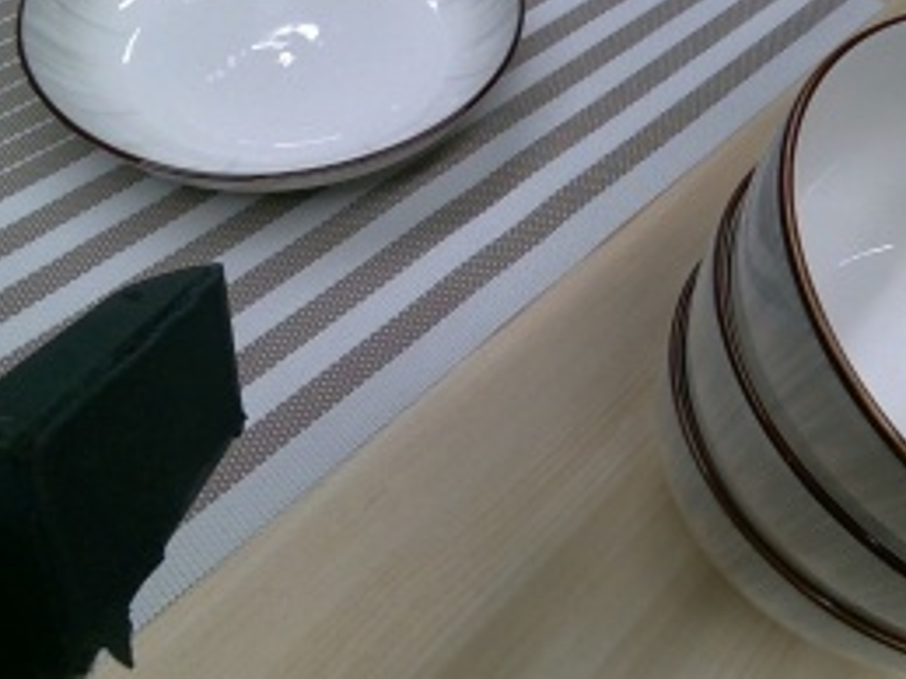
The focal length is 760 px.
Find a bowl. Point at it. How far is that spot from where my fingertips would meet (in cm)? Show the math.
Where the fingertips would meet: at (582, 309), depth ≈ 11.4 cm
Bowl: at (274, 12), depth ≈ 31.4 cm
Forward = object depth - fingertip depth = 31.4 - 11.4 = 20.0 cm
Right of the fingertips ≈ -11.0 cm
Down from the fingertips ≈ -11.0 cm
Distance = √(forward² + right² + down²) = √(20.0² + (-11.0)² + (-11.0)²) = 25.3 cm
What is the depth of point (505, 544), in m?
0.209
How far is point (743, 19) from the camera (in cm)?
34.8
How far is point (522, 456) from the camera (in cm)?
22.3
